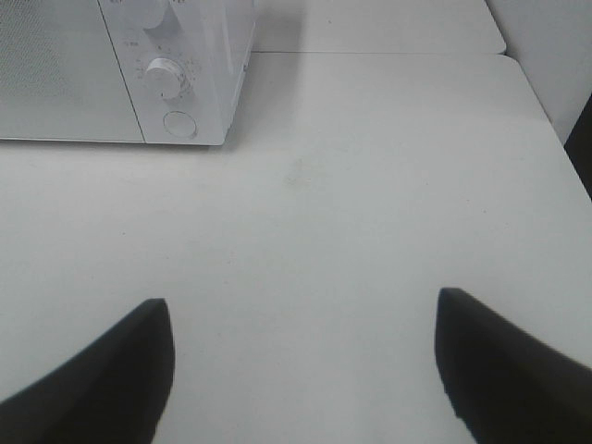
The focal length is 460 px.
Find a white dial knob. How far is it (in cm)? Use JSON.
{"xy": [165, 78], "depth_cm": 45.3}
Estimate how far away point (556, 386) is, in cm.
8.2
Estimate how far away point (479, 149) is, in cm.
56.4
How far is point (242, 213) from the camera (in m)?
0.482
